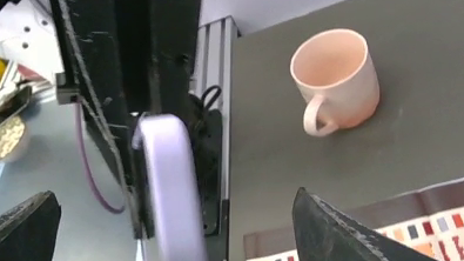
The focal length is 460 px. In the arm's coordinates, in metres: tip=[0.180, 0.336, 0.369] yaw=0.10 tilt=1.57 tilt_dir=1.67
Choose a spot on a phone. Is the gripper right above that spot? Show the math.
Phone: pixel (176, 242)
Going straight down, the gripper lands at: (176, 201)
Offset right in the image ≈ 0.007 m
Offset up in the image ≈ -0.023 m
Image right, in the arm's axes = (cos(yaw), sin(yaw)) = (cos(0.10), sin(0.10)) = (0.995, 0.100)
Image up, in the arm's axes = (-sin(yaw), cos(yaw)) = (-0.100, 0.995)
Move = offset right × image right + offset up × image up = 0.007 × (0.995, 0.100) + (-0.023) × (-0.100, 0.995) = (0.009, -0.022) m
Goal = tip + move = (0.180, 0.336) + (0.009, -0.022) = (0.189, 0.314) m
Distance to move = √(0.009² + (-0.022)²) = 0.024 m
Lined up (within 0.02 m)? 0.024 ≥ 0.02, so no
